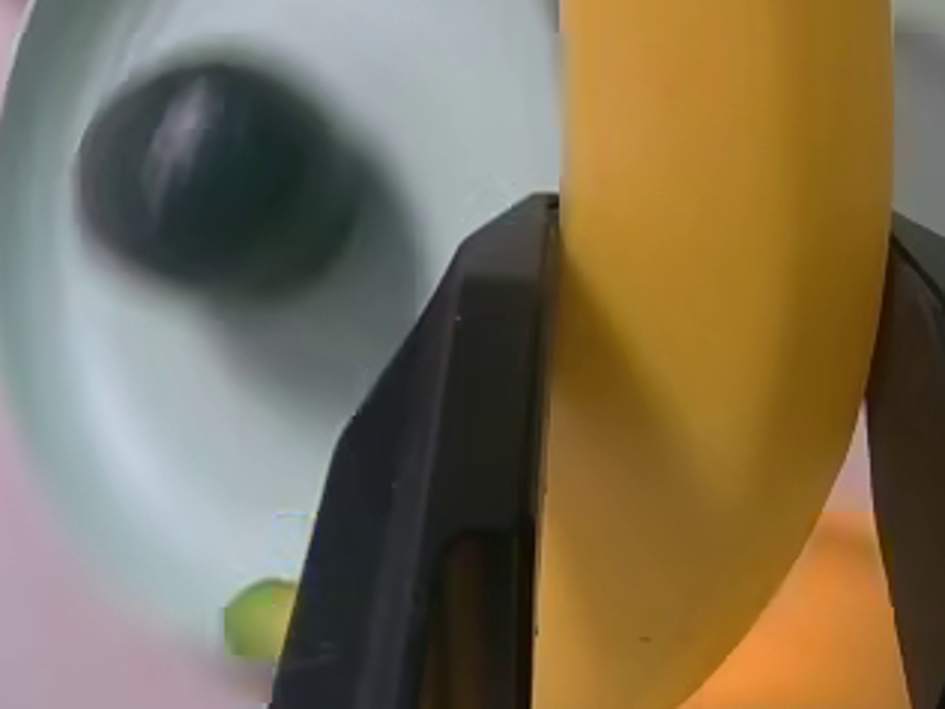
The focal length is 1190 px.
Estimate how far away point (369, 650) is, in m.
0.07
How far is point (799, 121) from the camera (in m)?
0.10
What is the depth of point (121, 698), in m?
0.29
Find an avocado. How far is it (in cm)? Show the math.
Position in the image: (219, 177)
Endpoints: (95, 118), (342, 241)
Apparent size = √((342 - 95)² + (241 - 118)²) = 276 px
True size ≈ 5.6 cm
Distance = focal length × true size / apparent size = 1190 × 5.6 / 276 = 24.1 cm
